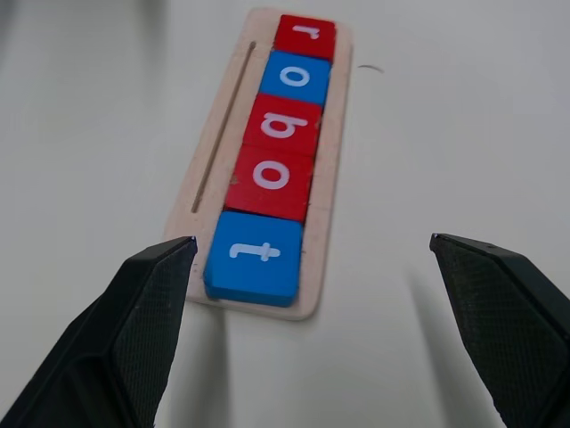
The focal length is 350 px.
1. Does reaching the thin groove with the camera take a longer move than reaching the blue block located at x=254, y=258?
A. no B. yes
B.
2. Suppose scene points in front of the lens get negative z values. Which object's z is the minimum of the two, the blue block located at x=254, y=258 or the thin groove?
A. the blue block B. the thin groove
B.
